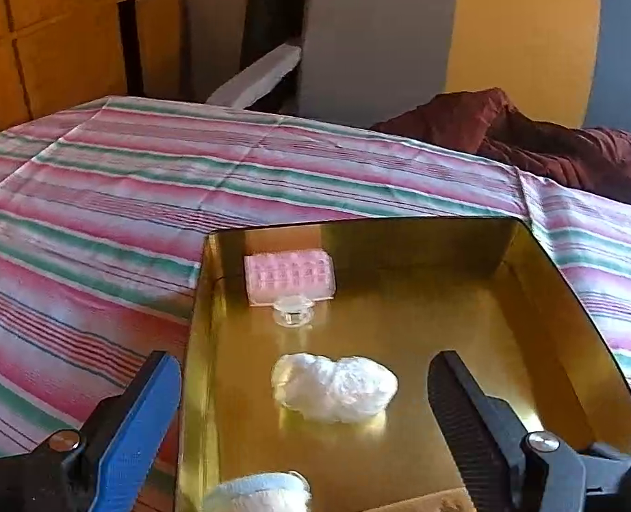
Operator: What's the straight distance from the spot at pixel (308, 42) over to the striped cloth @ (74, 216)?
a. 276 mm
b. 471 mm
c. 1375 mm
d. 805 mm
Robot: d
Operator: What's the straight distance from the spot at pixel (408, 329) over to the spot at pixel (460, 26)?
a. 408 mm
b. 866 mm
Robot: b
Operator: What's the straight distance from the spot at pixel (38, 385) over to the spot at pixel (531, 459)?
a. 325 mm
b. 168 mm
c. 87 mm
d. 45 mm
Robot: a
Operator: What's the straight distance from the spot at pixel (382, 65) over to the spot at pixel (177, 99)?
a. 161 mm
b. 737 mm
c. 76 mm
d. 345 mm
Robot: b
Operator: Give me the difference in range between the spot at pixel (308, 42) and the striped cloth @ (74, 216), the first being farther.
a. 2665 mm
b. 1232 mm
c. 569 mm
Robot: c
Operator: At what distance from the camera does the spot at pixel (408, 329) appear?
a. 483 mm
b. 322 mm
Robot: b
